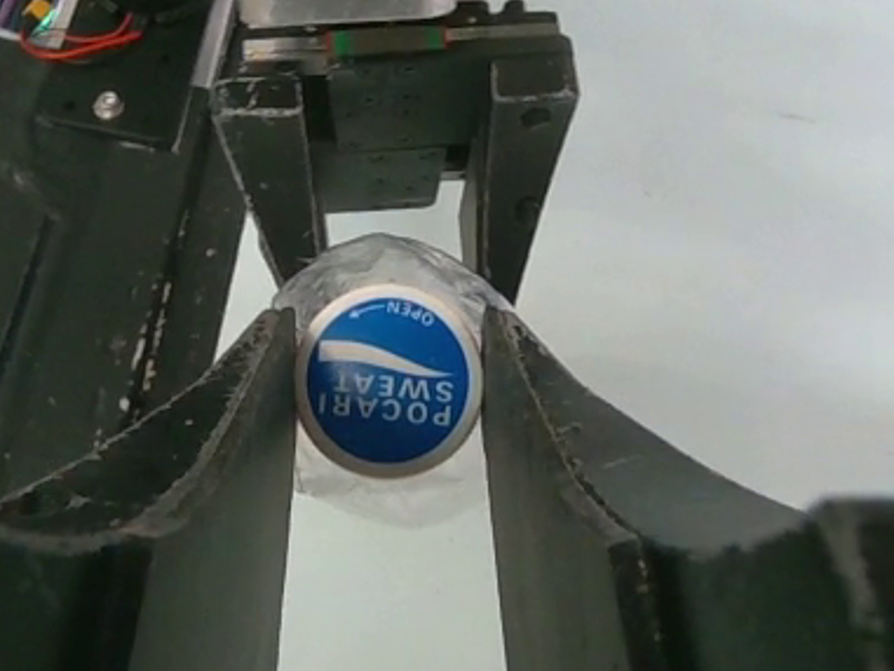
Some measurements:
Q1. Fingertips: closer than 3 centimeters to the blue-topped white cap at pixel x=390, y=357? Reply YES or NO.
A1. YES

